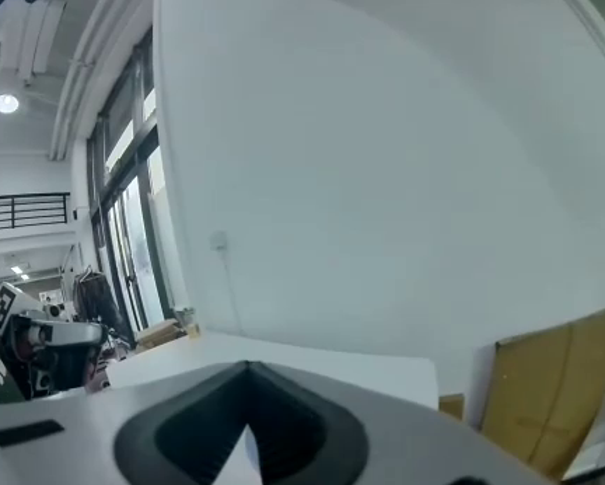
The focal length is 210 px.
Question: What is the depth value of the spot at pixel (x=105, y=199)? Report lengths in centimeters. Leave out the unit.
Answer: 231.5

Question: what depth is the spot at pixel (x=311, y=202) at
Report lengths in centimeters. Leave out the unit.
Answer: 79.6

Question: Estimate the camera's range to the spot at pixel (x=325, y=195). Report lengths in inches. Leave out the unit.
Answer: 30.3

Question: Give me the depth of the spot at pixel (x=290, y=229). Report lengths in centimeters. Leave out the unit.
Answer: 83.9

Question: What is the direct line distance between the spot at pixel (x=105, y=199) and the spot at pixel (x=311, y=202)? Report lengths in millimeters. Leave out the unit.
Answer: 3367

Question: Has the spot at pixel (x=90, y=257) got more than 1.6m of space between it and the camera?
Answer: yes

